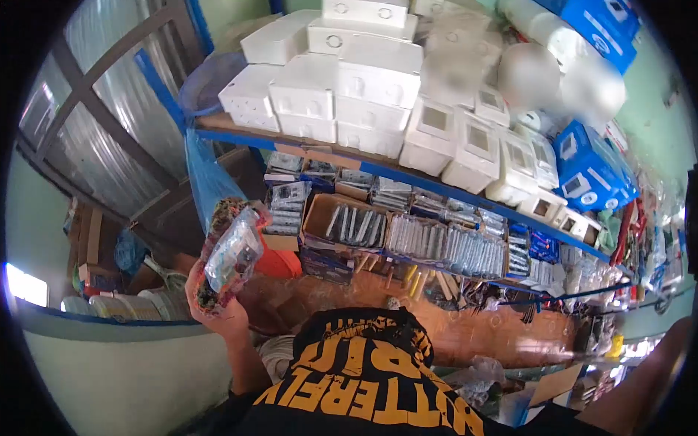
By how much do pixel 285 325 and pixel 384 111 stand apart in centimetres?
140.5

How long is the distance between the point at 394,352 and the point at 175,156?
120.8 cm

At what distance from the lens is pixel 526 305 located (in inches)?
46.01

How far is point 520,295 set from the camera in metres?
1.184

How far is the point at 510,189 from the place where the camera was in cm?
28.4

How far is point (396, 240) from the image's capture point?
0.780 m

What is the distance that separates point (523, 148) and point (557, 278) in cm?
87.3

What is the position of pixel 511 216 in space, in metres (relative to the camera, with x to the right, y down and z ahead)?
(0.295, -0.005, 0.339)

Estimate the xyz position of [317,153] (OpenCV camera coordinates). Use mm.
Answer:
(-49, -101, 343)

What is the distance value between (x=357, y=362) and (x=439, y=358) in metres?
1.386

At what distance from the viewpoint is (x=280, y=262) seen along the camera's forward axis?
1.139 meters

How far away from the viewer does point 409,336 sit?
45.6 cm

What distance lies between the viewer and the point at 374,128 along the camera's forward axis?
0.297 metres

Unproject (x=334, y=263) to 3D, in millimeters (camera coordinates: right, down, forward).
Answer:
(-78, 245, 1219)

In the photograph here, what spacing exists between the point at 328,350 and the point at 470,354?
1504 millimetres

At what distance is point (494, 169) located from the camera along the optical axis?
269mm

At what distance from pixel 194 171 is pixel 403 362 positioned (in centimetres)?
58.5

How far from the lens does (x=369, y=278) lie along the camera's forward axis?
4.887ft
